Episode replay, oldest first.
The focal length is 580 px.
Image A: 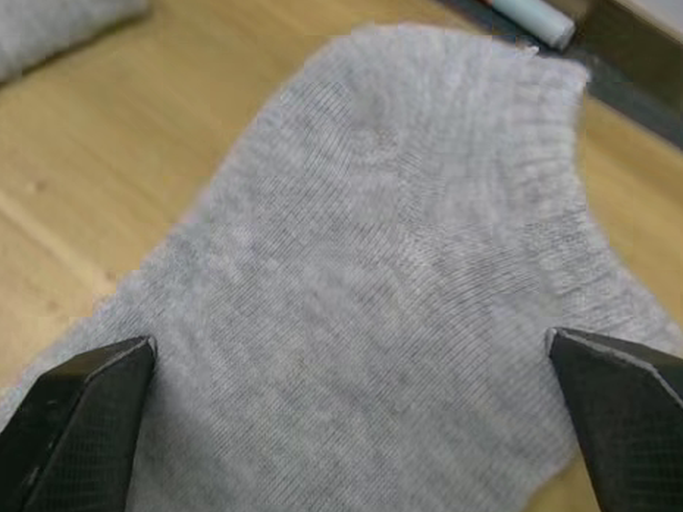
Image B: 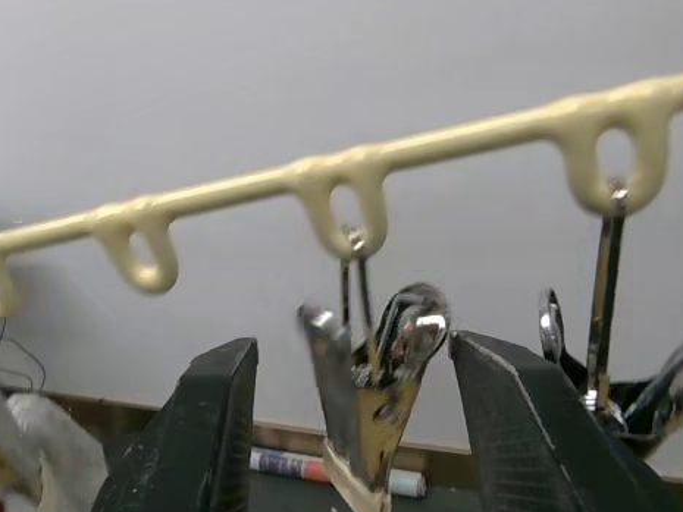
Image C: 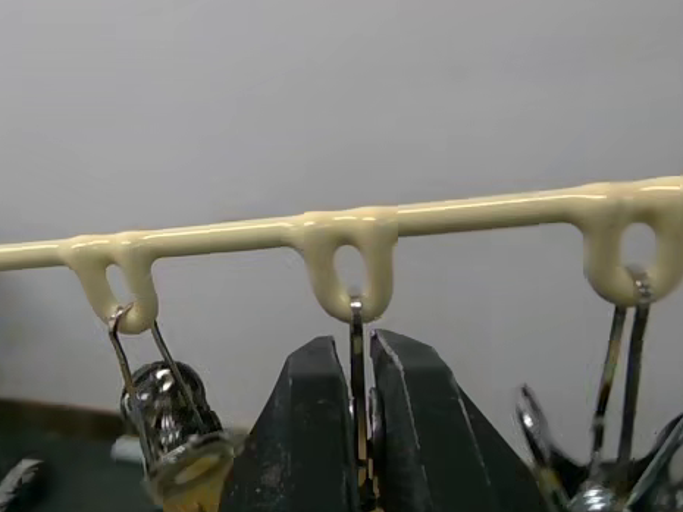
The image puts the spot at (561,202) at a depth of eleven centimetres.
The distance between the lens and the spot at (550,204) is eleven centimetres.
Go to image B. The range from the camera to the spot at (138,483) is six centimetres.
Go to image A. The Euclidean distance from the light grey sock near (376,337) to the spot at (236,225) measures four centimetres.
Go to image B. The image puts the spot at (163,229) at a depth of eleven centimetres.
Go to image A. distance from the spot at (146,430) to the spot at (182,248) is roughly four centimetres
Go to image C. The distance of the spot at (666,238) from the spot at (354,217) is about six centimetres.
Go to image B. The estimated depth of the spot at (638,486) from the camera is six centimetres.
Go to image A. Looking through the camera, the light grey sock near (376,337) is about eleven centimetres away.
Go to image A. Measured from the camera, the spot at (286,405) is ten centimetres away.
